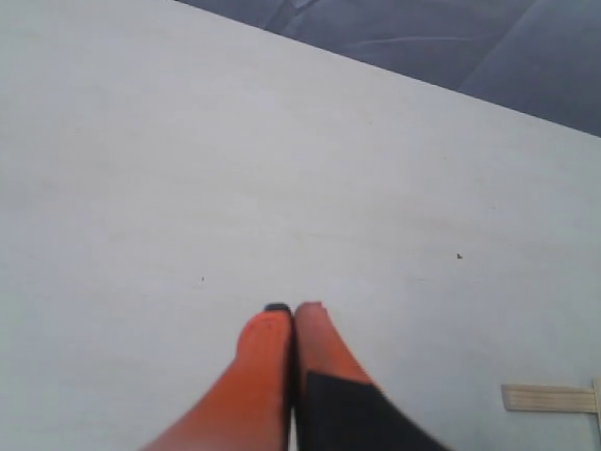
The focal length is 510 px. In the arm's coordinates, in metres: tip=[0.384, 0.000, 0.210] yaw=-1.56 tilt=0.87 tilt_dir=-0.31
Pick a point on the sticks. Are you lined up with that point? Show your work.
Sticks: pixel (554, 397)
Where the gripper would land, going straight down: (160, 411)
Error right in the image ≈ 0.299 m
Error up in the image ≈ 0.017 m
Image right, in the arm's axes = (cos(yaw), sin(yaw)) = (cos(-1.56), sin(-1.56)) = (0.011, -1.000)
Image up, in the arm's axes = (-sin(yaw), cos(yaw)) = (1.000, 0.011)
Move = error right × image right + error up × image up = 0.299 × (0.011, -1.000) + 0.017 × (1.000, 0.011) = (0.020, -0.299) m
New position = tip + move = (0.384, 0.000) + (0.020, -0.299) = (0.404, -0.299) m
Distance to move = √(0.020² + (-0.299)²) = 0.300 m
Lined up (within 0.02 m)? 0.300 ≥ 0.02, so no
